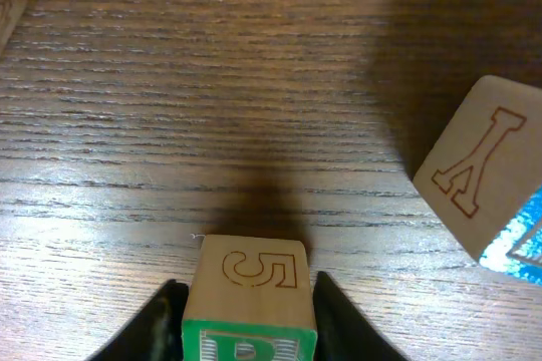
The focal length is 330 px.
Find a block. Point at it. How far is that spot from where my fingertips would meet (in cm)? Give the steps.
Where the fingertips would meet: at (235, 296), depth: about 9.5 cm
Block: at (248, 320), depth: about 7.3 cm
Forward = object depth - fingertip depth = 7.3 - 9.5 = -2.2 cm
Right of the fingertips: about 0.3 cm
Down from the fingertips: about -0.3 cm
Total distance = sqrt(forward^2 + right^2 + down^2) = sqrt((-2.2)^2 + 0.3^2 + (-0.3)^2) = 2.2 cm
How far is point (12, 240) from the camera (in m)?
0.107
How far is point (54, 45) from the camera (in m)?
0.077
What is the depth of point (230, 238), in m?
0.096
